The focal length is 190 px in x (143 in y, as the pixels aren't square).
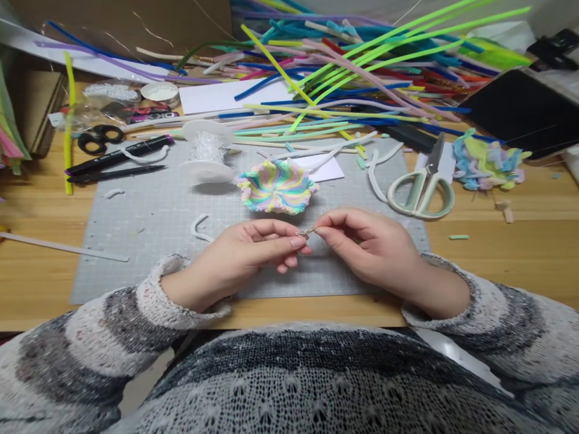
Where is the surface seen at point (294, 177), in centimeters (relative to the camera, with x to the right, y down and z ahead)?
(0.5, -7.2, 26.3)

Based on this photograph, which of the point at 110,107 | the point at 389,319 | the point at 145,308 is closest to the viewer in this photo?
the point at 145,308

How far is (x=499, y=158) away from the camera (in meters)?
0.294

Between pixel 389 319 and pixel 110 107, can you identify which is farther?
pixel 110 107

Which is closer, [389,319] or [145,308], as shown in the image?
[145,308]

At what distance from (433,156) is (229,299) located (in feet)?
1.208

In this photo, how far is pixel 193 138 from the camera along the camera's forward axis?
23.5 centimetres

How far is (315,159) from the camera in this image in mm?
285

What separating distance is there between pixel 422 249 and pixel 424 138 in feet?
0.706

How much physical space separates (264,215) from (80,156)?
29.1cm

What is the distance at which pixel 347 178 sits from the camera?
0.289m

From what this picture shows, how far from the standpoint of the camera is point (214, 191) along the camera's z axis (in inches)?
10.30

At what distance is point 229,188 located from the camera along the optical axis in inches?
10.44

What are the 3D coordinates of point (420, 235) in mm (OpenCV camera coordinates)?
(175, 33, 275)

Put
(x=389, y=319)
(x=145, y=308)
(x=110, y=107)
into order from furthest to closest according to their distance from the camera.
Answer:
(x=110, y=107), (x=389, y=319), (x=145, y=308)

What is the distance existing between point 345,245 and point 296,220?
3.93 inches

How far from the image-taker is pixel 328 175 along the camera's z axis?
0.283 metres

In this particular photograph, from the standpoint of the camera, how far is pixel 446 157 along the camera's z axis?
31.9 centimetres

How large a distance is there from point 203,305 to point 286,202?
0.178 m

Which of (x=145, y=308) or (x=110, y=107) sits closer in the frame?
(x=145, y=308)

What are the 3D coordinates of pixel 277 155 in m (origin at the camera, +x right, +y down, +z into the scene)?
(-0.020, -0.121, 0.285)

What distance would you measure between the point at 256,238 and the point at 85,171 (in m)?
0.276

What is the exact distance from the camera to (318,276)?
9.57 inches
